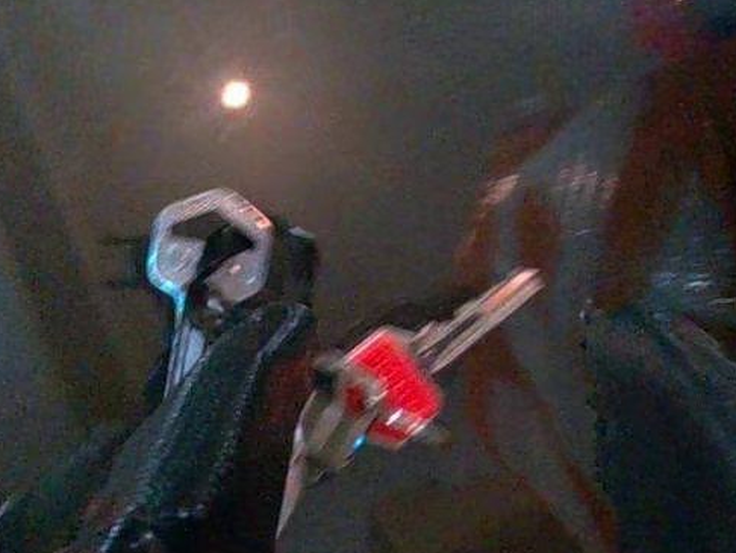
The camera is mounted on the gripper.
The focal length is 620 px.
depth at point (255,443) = 75 millimetres.
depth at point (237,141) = 132 millimetres.
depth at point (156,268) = 121 millimetres.
